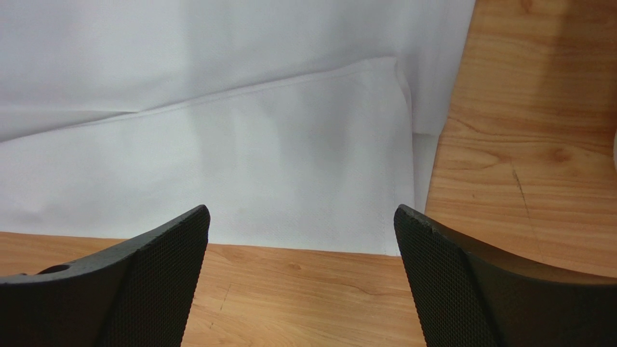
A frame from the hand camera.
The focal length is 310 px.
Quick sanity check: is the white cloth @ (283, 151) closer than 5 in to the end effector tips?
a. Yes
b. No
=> a
